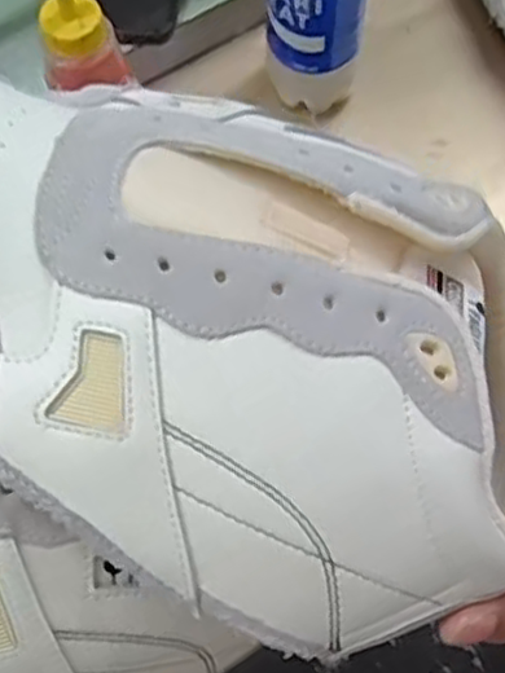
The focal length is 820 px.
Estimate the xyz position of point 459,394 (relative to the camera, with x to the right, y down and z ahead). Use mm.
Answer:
(53, 15, 210)

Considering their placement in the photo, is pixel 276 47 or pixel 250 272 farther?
pixel 276 47

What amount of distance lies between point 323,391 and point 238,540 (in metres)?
0.043

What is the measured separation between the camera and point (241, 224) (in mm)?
227

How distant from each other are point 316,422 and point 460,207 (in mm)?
87

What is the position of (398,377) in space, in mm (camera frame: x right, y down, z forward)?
(37, 11, 209)

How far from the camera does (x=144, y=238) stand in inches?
8.36

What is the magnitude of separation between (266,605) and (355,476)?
0.042m

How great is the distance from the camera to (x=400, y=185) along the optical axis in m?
0.241

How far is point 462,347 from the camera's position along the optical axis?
21.5 centimetres

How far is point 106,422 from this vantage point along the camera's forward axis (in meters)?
0.198

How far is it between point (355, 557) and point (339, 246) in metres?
0.085

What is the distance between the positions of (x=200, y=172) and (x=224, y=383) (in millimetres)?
62

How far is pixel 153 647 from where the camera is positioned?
0.223 meters

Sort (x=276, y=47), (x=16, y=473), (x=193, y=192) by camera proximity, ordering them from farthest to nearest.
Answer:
1. (x=276, y=47)
2. (x=193, y=192)
3. (x=16, y=473)

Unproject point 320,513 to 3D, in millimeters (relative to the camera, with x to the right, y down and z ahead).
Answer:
(17, 45, 204)

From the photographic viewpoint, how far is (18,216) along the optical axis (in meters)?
0.211

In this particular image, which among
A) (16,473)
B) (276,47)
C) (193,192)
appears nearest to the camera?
(16,473)

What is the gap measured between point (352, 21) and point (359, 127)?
0.255ft

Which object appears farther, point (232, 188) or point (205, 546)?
point (232, 188)

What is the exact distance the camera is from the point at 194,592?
0.666 feet

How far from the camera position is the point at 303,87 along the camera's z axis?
596 millimetres
